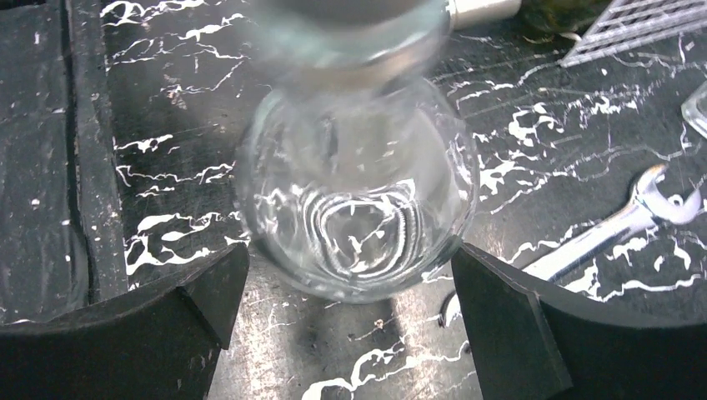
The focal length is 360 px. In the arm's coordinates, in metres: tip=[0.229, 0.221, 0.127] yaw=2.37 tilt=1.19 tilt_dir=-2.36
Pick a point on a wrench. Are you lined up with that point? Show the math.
Wrench: pixel (649, 212)
Where the gripper would land if lowered vertically: (343, 280)
Offset right in the picture ≈ 0.235 m
Offset up in the picture ≈ 0.050 m
Picture right, in the arm's axes = (cos(yaw), sin(yaw)) = (cos(2.37), sin(2.37)) = (-0.717, 0.697)
Picture up, in the arm's axes = (-sin(yaw), cos(yaw)) = (-0.697, -0.717)
Move = offset right · picture right + offset up · picture up = 0.235 · (-0.717, 0.697) + 0.050 · (-0.697, -0.717) = (-0.203, 0.128) m
Target = tip + move = (0.229, 0.221) + (-0.203, 0.128) = (0.026, 0.349) m
Distance to move = √((-0.203)² + 0.128²) = 0.240 m
Lined up (within 0.02 m)? 0.240 ≥ 0.02, so no
